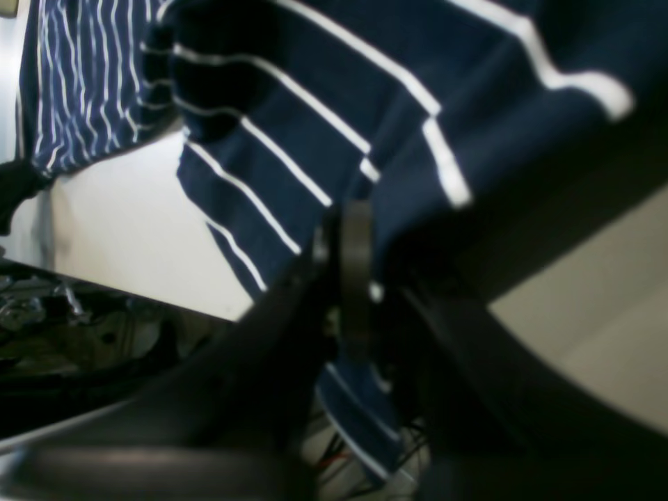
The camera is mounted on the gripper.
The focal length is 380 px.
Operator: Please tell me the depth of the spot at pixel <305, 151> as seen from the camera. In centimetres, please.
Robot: 16.6 cm
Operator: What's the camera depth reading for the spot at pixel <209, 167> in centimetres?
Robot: 21.1 cm
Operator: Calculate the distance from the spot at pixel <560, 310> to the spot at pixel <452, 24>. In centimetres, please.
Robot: 9.1 cm
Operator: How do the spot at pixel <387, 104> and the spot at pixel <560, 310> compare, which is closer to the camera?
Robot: the spot at pixel <560, 310>
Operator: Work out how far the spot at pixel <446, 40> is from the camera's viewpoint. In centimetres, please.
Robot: 11.6 cm
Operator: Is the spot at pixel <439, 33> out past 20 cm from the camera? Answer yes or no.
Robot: no
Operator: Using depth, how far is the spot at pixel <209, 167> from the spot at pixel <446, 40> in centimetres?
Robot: 14.0 cm
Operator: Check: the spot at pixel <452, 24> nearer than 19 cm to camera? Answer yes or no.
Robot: yes
